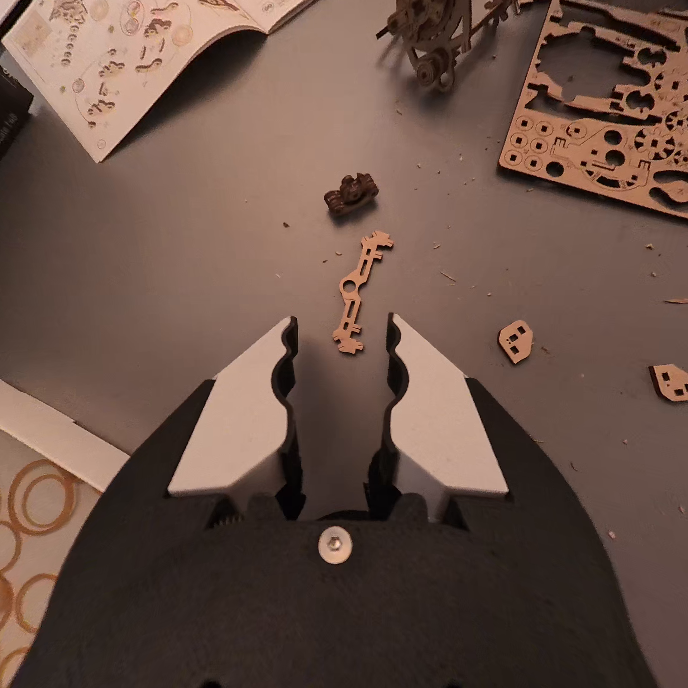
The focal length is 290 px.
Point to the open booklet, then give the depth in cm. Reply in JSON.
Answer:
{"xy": [111, 63], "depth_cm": 19.7}

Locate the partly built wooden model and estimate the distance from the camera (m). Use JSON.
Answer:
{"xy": [431, 41], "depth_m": 0.172}

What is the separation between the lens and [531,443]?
0.072 m

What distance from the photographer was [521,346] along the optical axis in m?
0.159

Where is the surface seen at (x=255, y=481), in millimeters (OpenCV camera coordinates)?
(-20, 32, 67)

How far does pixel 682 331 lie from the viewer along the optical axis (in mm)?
157

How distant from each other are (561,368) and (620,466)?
0.055 m

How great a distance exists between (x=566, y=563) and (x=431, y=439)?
32 millimetres

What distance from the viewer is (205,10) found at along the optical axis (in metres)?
0.190

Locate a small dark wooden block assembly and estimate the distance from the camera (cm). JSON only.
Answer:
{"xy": [351, 193], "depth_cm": 16.5}

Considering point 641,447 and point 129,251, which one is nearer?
point 641,447

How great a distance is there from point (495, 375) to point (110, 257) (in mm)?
246

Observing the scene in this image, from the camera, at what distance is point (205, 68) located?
203mm

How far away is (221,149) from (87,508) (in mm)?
231

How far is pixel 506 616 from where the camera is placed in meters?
0.042

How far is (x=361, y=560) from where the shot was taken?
0.158 feet

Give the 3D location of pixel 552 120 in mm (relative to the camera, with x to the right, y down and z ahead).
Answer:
(127, -136, 175)

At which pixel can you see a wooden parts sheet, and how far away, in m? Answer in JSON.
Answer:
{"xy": [603, 111], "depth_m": 0.176}

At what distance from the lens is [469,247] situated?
172mm

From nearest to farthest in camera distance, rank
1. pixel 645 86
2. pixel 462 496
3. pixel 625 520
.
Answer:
pixel 462 496
pixel 625 520
pixel 645 86
